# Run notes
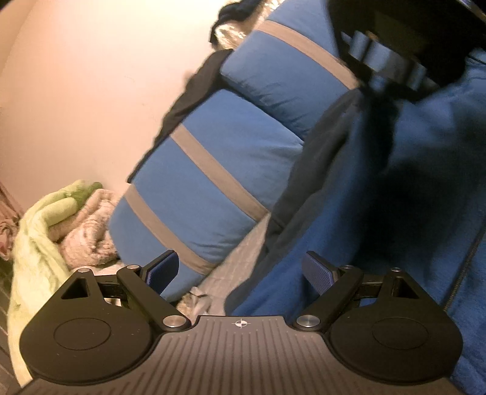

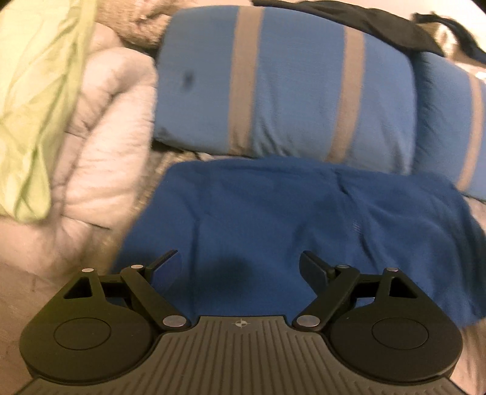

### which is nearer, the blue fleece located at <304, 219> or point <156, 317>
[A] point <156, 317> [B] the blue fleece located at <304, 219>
[A] point <156, 317>

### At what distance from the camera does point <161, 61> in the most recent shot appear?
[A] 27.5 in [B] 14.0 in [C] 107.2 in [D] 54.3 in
[B] 14.0 in

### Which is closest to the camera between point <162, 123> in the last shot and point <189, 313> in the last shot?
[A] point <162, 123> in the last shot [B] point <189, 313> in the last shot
[B] point <189, 313> in the last shot

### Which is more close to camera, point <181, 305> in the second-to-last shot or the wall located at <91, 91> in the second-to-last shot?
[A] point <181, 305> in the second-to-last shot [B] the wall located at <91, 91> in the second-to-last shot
[A] point <181, 305> in the second-to-last shot

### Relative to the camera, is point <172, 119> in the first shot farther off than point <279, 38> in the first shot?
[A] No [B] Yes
[B] Yes

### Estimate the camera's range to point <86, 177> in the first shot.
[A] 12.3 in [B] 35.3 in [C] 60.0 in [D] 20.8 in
[B] 35.3 in

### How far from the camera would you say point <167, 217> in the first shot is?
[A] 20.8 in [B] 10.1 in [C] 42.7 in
[A] 20.8 in

